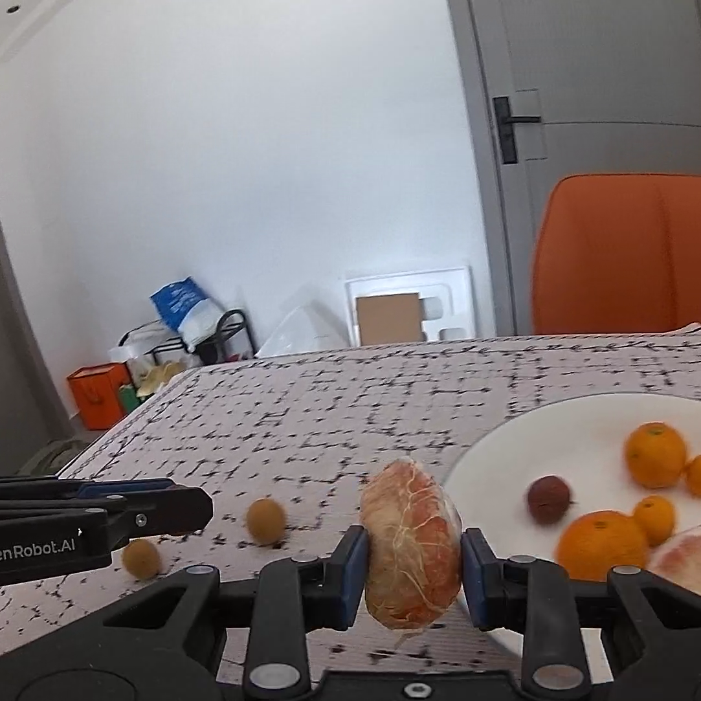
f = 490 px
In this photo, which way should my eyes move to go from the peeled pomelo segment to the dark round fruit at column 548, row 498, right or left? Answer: Right
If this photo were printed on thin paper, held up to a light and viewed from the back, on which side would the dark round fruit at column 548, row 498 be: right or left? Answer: Left
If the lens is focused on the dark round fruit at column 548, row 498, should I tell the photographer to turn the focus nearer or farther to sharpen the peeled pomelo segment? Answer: Nearer
